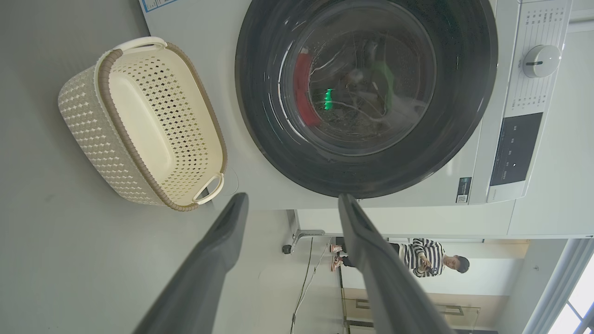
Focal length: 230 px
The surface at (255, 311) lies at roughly 100.7 cm from the camera.
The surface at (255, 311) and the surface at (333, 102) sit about 94.8 cm from each other.
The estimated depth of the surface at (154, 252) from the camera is 52.5 cm.
